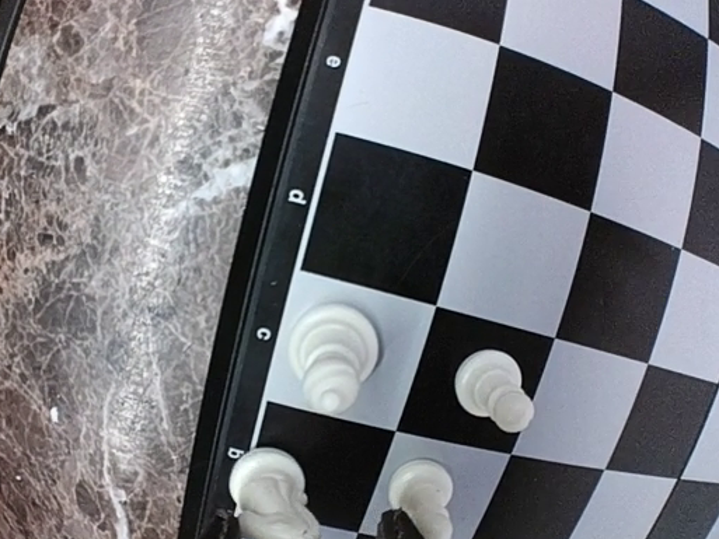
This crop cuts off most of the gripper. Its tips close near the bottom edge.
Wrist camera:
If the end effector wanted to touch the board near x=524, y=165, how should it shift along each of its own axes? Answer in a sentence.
Reaching the board means the fingers travel 1.9 inches to the right, 2.7 inches up and 1.6 inches forward.

